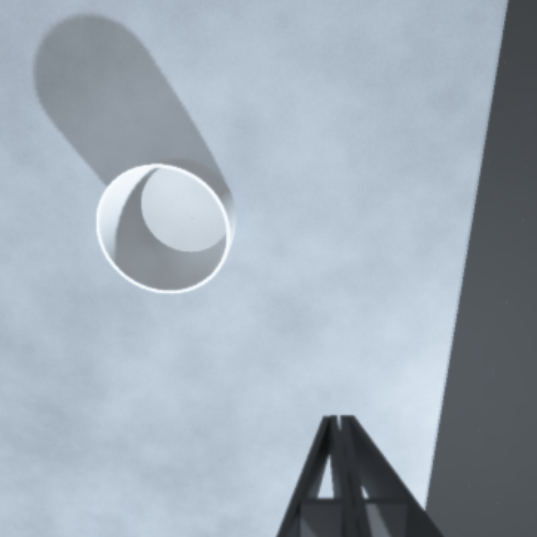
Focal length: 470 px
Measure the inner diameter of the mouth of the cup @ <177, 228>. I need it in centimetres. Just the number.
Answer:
5.2
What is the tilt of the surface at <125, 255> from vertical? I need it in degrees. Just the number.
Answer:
2
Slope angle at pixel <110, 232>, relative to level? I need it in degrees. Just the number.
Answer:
89
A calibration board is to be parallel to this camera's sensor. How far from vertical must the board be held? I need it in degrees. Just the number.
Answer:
69
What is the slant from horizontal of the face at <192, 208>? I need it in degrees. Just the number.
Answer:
0
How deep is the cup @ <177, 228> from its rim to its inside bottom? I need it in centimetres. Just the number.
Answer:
4.2
